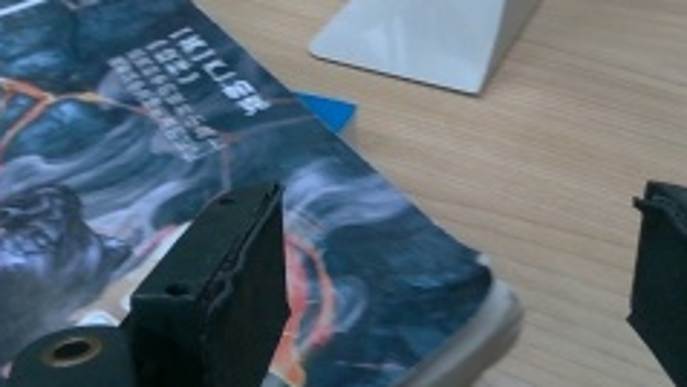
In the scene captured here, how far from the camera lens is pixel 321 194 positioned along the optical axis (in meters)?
0.154

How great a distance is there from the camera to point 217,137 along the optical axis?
0.568ft

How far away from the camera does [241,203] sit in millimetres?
82

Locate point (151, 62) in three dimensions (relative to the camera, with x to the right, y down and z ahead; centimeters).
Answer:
(-5.9, -4.1, 20.2)

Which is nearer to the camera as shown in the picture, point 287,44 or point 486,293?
point 486,293

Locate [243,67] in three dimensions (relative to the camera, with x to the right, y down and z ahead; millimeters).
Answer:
(-30, -38, 194)

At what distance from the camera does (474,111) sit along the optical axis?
0.239 metres

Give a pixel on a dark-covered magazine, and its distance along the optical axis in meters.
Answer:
(15, 128), 0.186 meters

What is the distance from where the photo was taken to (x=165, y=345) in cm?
6.2

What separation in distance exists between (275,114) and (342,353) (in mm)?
78

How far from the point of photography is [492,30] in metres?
0.267

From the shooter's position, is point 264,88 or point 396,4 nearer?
point 264,88

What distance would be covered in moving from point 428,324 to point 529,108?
137 millimetres

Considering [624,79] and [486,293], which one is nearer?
[486,293]

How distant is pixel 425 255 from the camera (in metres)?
0.137

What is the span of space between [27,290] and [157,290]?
96mm

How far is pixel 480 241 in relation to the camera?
19.8cm

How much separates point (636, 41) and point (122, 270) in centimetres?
21.8
